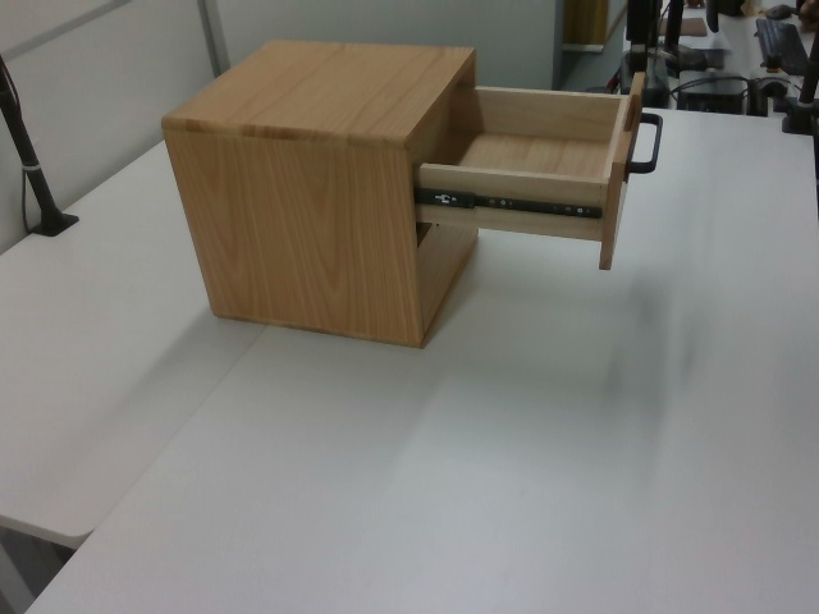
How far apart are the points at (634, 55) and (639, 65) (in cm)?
1.5
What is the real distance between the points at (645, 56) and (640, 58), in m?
0.009
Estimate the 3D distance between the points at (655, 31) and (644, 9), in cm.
12.9
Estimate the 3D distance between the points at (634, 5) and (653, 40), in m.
0.138
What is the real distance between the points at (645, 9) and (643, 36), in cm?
3.2
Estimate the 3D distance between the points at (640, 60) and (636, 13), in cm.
6.5
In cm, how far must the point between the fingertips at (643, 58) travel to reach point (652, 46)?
4.4
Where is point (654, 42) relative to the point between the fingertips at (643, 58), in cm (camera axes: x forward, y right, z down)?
2.5, 2.3, -2.9
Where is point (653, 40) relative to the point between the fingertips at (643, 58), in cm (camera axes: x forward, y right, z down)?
2.4, 2.1, -3.2
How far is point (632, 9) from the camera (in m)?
0.959
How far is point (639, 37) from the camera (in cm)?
97.2
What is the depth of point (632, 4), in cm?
95.6
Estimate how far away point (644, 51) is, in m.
1.003
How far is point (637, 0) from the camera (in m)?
0.953
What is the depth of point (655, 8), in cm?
98.4
